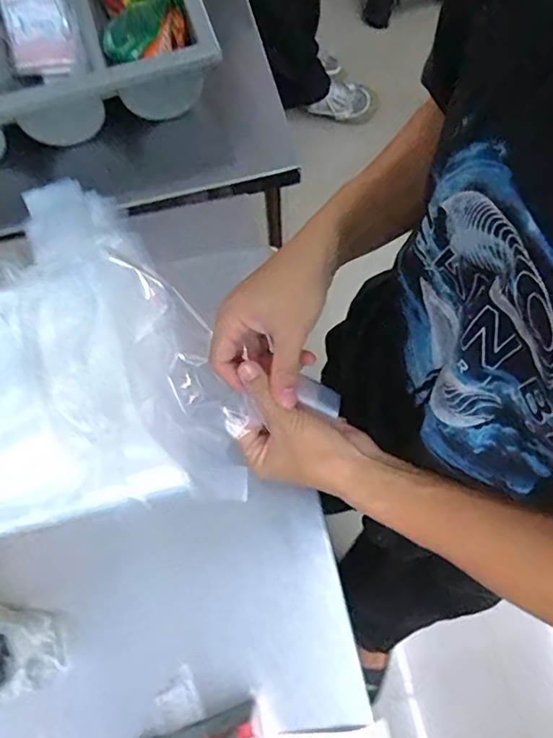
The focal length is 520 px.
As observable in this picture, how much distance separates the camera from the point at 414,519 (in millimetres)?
375

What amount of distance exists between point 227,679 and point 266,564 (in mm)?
97

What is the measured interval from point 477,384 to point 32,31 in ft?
2.177

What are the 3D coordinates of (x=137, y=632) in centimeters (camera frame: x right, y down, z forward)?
(-12.2, 23.3, 46.1)

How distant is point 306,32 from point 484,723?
6.163ft

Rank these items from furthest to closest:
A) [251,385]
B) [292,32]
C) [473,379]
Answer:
[292,32]
[251,385]
[473,379]

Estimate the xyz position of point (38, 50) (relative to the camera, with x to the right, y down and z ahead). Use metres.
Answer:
(-0.285, -0.382, 0.627)

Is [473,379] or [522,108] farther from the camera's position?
[522,108]

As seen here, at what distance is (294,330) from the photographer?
0.394 metres

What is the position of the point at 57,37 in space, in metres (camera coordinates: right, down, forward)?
(-0.266, -0.402, 0.635)

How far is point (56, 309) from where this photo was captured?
49.2 cm

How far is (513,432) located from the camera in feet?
1.040

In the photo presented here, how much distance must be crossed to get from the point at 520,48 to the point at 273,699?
76.9cm

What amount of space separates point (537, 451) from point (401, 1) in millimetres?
1903

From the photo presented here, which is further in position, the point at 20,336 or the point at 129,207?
the point at 129,207

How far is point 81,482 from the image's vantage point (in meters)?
0.472

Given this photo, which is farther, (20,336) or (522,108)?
(522,108)

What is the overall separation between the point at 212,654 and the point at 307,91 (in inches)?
61.01

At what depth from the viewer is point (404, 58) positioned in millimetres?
1801

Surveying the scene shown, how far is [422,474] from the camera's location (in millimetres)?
389

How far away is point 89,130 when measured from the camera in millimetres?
619

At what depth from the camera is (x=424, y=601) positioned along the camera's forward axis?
63.5 centimetres

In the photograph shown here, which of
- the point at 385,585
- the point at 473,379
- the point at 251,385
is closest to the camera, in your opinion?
the point at 473,379
